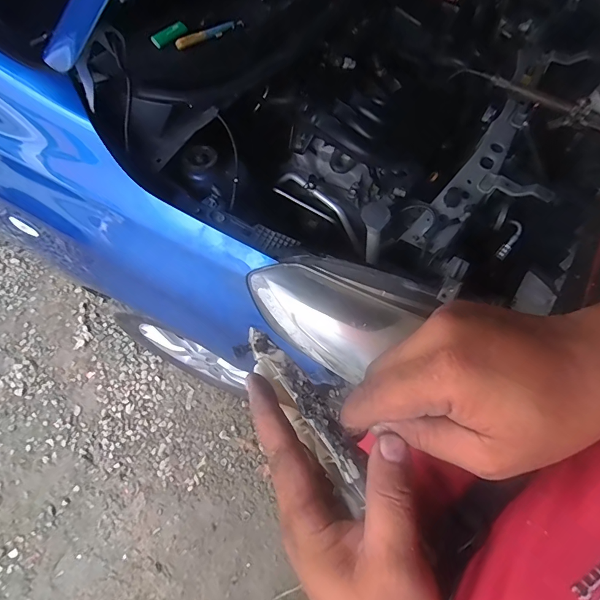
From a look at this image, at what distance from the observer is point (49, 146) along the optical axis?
2.283 ft

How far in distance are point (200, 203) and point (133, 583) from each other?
1.21 meters

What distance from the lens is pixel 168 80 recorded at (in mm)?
754

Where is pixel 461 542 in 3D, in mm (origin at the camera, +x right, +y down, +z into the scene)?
(95, 142, 231)

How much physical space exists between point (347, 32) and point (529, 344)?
0.97 meters

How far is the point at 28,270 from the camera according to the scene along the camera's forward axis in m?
1.62

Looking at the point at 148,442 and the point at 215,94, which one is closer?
the point at 215,94

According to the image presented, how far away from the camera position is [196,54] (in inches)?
29.23

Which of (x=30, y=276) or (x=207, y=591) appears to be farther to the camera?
(x=30, y=276)

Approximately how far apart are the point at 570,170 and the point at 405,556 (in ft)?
3.18

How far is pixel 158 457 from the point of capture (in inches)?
53.08

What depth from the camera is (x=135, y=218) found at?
0.68 m

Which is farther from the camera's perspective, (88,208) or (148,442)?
(148,442)

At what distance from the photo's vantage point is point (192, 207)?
0.69 meters

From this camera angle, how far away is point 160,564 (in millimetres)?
1225

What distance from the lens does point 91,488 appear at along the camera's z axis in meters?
1.30

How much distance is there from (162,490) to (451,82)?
1.48 metres

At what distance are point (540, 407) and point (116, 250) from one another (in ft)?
2.38

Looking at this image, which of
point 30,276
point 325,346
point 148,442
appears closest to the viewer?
point 325,346

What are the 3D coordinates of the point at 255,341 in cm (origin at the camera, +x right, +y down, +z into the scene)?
(-2.7, 2.5, 23.7)

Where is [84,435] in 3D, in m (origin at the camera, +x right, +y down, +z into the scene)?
(-0.746, 0.470, 1.363)

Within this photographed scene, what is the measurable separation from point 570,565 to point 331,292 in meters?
0.49

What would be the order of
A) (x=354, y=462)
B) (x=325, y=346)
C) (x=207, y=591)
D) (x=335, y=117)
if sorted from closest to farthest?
(x=354, y=462) → (x=325, y=346) → (x=335, y=117) → (x=207, y=591)
